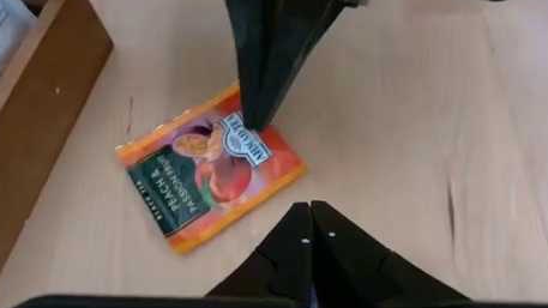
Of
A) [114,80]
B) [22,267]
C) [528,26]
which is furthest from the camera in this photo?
[528,26]

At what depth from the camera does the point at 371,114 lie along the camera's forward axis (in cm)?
21.0

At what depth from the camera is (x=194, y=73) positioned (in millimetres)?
218

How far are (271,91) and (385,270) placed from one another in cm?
11.6

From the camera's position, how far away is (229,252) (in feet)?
0.59

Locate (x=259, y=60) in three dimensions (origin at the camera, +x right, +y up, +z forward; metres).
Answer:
(-0.006, 0.040, 0.167)

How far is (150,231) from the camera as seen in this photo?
183mm

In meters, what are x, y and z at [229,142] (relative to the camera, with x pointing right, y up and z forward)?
(-0.023, 0.006, 0.198)

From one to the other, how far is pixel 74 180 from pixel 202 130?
0.225 feet

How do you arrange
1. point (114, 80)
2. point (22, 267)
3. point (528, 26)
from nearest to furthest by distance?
point (22, 267) < point (114, 80) < point (528, 26)

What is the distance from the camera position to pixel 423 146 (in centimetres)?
20.4

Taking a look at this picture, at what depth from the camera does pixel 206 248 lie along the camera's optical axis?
0.591 ft

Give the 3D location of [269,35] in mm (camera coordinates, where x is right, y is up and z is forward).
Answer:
(-2, 51, 168)

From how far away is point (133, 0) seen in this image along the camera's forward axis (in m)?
0.24

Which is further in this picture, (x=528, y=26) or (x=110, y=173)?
(x=528, y=26)

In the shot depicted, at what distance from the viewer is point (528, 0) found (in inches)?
9.61

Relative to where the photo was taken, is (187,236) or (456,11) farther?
(456,11)

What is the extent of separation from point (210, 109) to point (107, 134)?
5.6 cm

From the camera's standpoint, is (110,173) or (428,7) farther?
(428,7)

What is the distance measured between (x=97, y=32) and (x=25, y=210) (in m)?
0.10

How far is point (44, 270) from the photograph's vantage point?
17.5 centimetres

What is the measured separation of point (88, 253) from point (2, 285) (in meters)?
0.04

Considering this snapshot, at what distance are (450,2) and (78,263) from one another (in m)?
0.26
